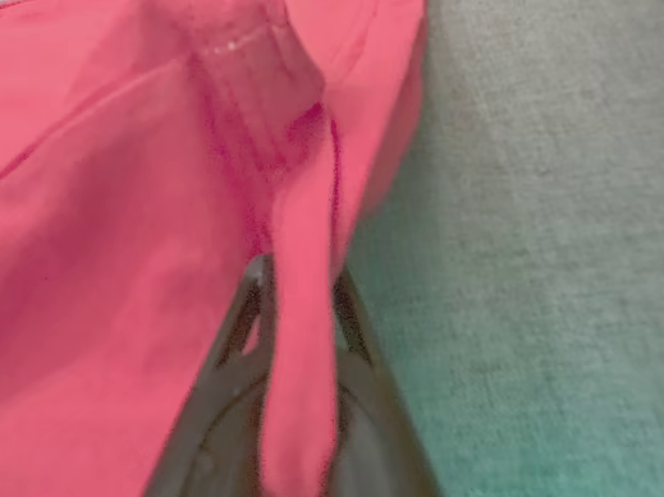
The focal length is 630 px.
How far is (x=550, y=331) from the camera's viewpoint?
0.122 meters

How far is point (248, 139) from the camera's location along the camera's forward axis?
119 millimetres

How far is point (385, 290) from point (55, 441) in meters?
0.071

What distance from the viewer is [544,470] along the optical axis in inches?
4.31

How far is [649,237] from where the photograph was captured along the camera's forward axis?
0.129 metres

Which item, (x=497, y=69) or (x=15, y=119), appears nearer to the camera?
(x=497, y=69)

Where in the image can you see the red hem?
[312,303]

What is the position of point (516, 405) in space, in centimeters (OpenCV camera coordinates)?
(3.3, 2.8, 11.6)

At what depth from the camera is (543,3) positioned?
0.178m

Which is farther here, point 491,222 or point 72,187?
point 491,222

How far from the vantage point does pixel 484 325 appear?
0.126 m

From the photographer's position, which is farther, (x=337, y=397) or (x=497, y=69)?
(x=497, y=69)

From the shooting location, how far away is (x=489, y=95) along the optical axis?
16.0cm

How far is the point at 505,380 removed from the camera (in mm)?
119

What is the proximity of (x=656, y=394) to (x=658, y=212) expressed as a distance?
0.128 feet

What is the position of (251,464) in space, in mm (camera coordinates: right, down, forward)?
(-9, 24, 70)

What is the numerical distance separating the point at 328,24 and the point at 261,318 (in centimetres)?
11.4
